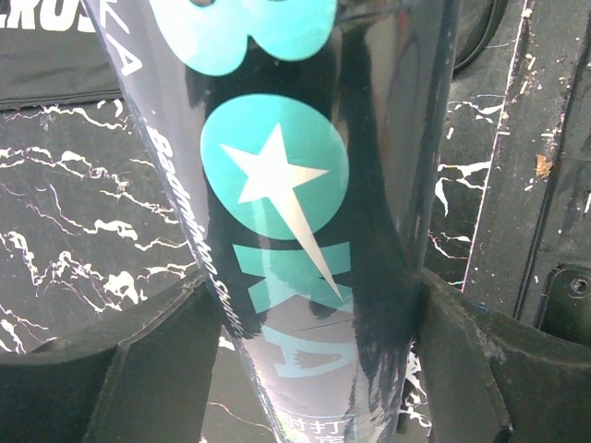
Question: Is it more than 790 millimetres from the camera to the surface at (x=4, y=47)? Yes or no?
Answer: No.

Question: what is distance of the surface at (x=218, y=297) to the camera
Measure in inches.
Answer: About 4.2 inches.

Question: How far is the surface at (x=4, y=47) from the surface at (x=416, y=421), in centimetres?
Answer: About 48.9 centimetres.

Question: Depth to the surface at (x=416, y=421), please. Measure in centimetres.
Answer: About 8.8 centimetres.

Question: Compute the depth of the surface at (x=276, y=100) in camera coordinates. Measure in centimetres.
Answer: About 6.1 centimetres.

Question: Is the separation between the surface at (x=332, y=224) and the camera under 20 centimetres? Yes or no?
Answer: Yes.

